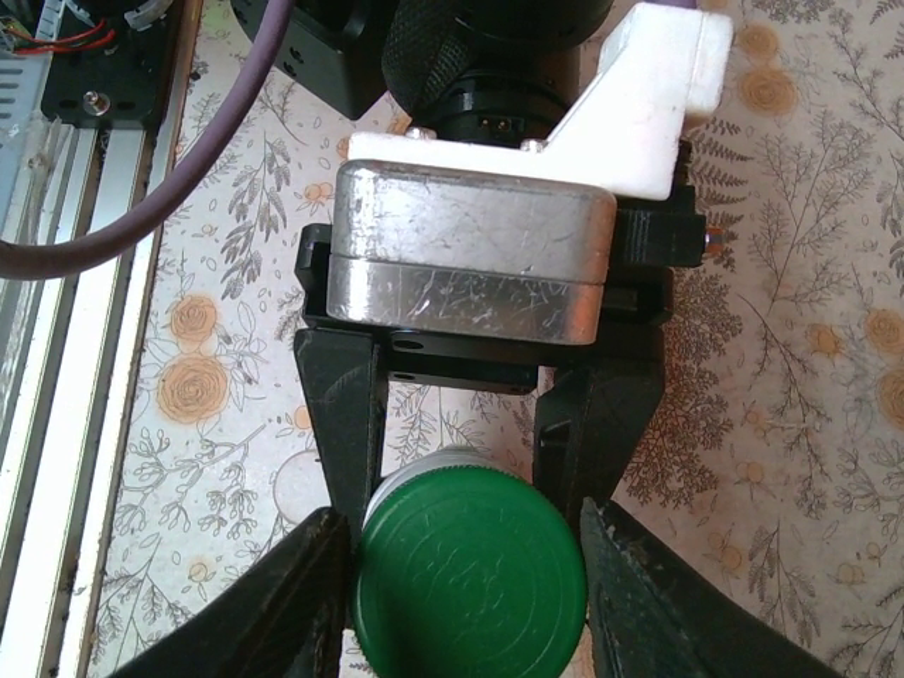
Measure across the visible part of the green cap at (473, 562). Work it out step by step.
True size: about 3.7 cm
Endpoints: (356, 562), (582, 562)
Apparent size = 582 - 356 = 226 px
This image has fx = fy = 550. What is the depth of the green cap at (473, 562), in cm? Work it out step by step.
Distance from the camera = focal length * true size / apparent size = 550 * 3.7 / 226 = 9.0 cm
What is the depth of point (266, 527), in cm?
28.4
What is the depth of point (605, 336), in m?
0.14
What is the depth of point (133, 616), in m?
0.27
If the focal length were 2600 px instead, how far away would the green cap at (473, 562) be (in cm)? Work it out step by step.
Distance from the camera = focal length * true size / apparent size = 2600 * 3.7 / 226 = 42.6 cm
